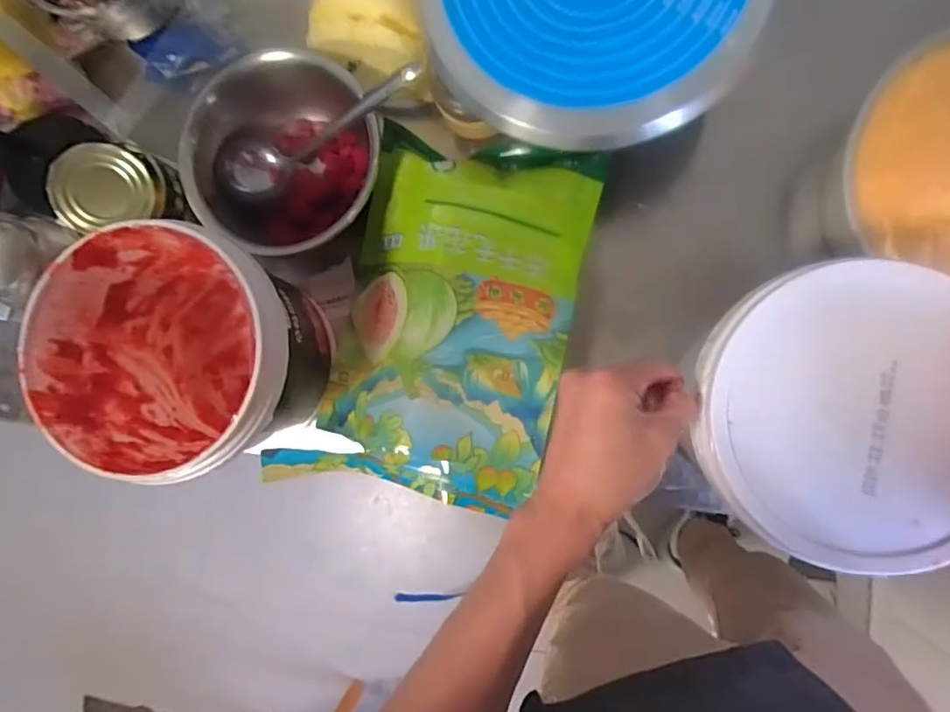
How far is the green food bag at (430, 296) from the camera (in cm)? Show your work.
Opposite edges: (543, 157), (465, 508)
Real span ~ 34.3 cm
Apparent span = sqrt((543 - 465)**2 + (508 - 157)**2) = 360 px
Focal length ~ 580 px
Distance = focal length * real span / apparent span = 580 * 34.3 / 360 = 55.3 cm
